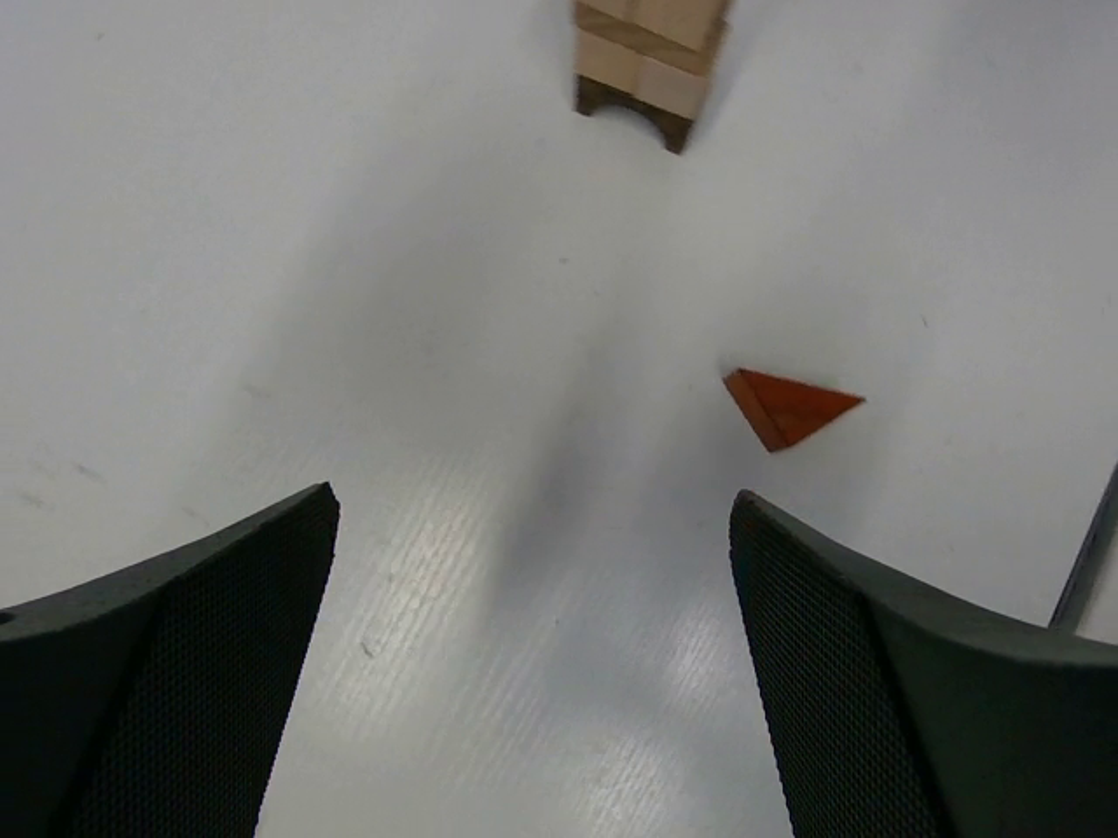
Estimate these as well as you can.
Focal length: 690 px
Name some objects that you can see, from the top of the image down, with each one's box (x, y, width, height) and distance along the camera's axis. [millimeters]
- wooden block: [575, 2, 153, 73]; 277 mm
- wooden block: [576, 30, 65, 64]; 298 mm
- wooden block: [636, 58, 73, 62]; 299 mm
- wooden block: [576, 77, 118, 77]; 325 mm
- red triangular block: [723, 370, 142, 82]; 305 mm

